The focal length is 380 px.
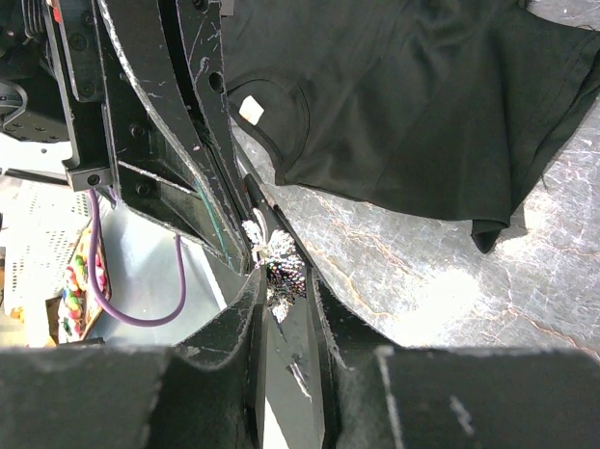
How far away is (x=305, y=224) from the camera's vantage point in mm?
364

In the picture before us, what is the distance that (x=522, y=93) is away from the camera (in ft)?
0.783

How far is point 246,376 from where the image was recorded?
92mm

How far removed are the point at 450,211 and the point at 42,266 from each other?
0.891 meters

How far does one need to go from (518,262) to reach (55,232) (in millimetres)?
847

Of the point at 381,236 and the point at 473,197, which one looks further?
the point at 381,236

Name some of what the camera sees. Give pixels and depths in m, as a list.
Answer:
- white tag (250,109): 0.451 m
- brooch (271,249): 0.143 m

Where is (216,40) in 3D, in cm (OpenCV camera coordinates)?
(-3.6, -7.9, 16.0)

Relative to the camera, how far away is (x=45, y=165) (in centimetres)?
36.5

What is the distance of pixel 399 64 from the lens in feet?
1.025

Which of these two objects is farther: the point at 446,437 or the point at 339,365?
the point at 339,365

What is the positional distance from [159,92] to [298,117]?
0.847 ft

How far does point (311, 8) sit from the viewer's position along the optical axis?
0.405 metres

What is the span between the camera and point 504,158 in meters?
0.235

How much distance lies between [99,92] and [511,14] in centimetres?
25.9

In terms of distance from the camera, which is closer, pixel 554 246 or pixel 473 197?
pixel 554 246

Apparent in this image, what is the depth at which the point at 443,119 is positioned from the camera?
0.903 ft

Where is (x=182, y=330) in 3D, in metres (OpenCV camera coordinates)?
(-0.152, 0.137, 0.484)
